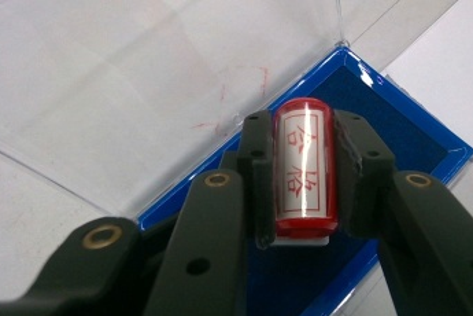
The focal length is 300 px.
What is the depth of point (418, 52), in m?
0.168
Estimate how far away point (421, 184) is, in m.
0.078
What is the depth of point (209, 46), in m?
0.174
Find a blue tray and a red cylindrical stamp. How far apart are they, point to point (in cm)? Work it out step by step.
Blue tray: at (303, 278), depth ≈ 12.0 cm
Red cylindrical stamp: at (303, 116), depth ≈ 10.8 cm
Offset in the image plane ≈ 6.3 cm
Depth offset = 12.0 − 10.8 = 1.2 cm
Straight-line distance = √(offset in the image plane² + depth offset²) = √(6.3² + 1.2²) = 6.4 cm
